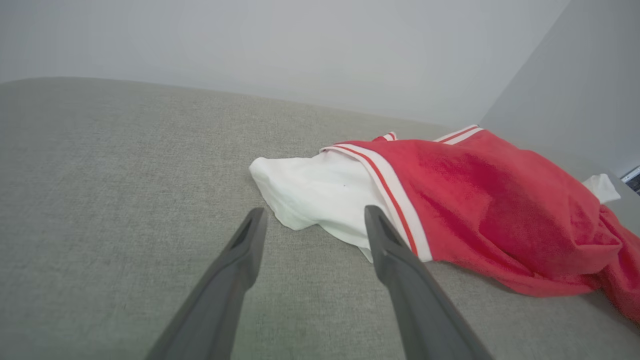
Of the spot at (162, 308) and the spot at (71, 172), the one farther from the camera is the spot at (71, 172).
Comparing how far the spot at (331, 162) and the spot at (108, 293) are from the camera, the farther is the spot at (331, 162).
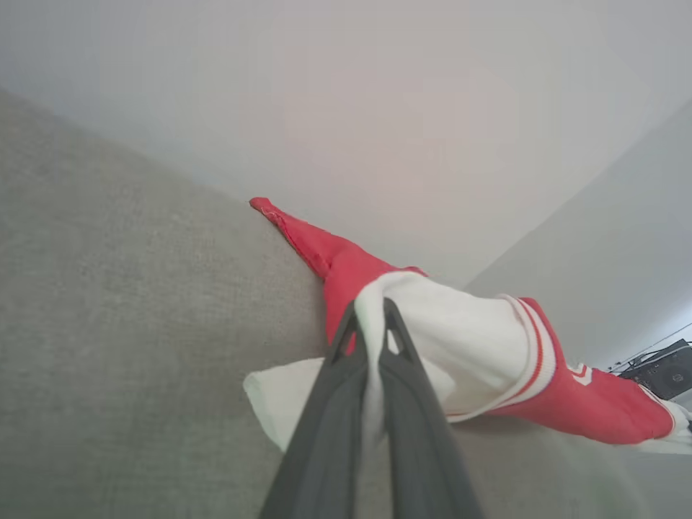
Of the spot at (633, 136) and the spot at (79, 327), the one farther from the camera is the spot at (633, 136).
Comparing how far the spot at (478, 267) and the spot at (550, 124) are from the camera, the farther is the spot at (478, 267).
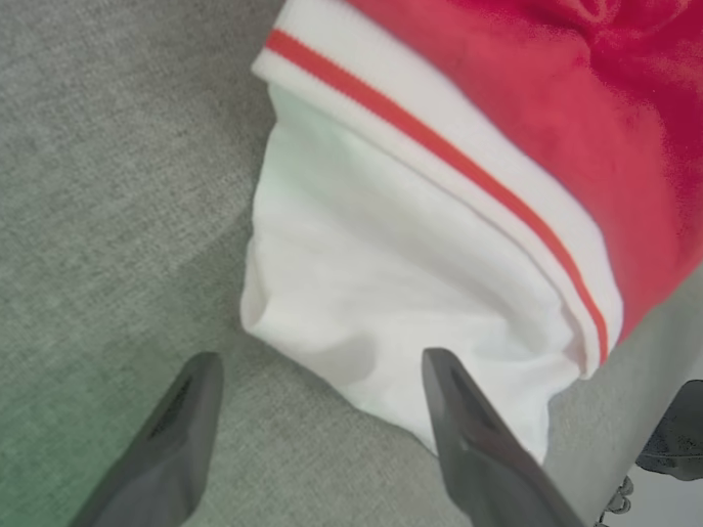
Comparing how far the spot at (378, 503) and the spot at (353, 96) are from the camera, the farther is the spot at (378, 503).
